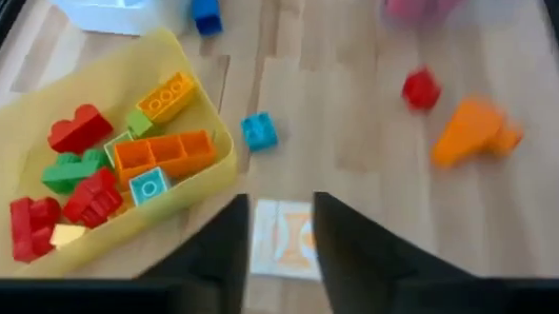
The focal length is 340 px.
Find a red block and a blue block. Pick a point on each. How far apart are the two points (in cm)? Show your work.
Red block: at (75, 134), depth ≈ 37.9 cm
Blue block: at (260, 134), depth ≈ 35.7 cm
Difference in the image plane ≈ 20.7 cm
Depth difference = 37.9 - 35.7 = 2.2 cm
Straight-line distance = sqrt(difference in the image plane^2 + depth difference^2) = sqrt(20.7^2 + 2.2^2) = 20.8 cm
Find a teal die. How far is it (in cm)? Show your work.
Position in the image: (150, 184)
Edges: (132, 193), (167, 176)
Size in the image = sqrt((167 - 132)^2 + (193 - 176)^2) = 39 px
Physical size ≈ 3.7 cm
Distance from the camera = focal length * physical size / size in the image = 340 * 3.7 / 39 = 32.3 cm
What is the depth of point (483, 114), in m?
0.316
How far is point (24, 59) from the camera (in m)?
0.490
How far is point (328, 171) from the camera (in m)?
0.350
